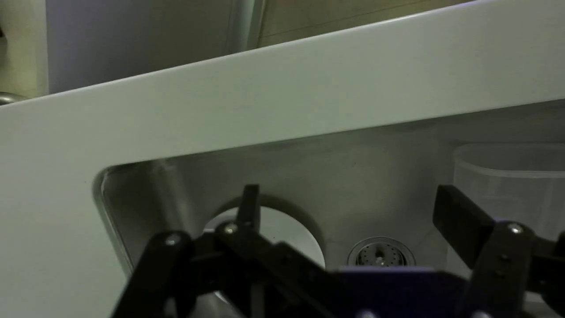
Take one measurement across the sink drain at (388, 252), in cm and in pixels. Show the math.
Real span: about 9.9 cm
Edges: (350, 252), (410, 252)
Span in the image = 410 - 350 = 60 px
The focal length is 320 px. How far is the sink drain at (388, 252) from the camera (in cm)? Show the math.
Depth = focal length * real span / span in the image = 320 * 9.9 / 60 = 52.8 cm
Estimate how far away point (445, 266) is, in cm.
53.8
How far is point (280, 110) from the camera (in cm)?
34.9
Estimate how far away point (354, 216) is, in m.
0.539
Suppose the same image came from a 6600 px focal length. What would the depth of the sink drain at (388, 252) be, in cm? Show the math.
Depth = focal length * real span / span in the image = 6600 * 9.9 / 60 = 1089.0 cm
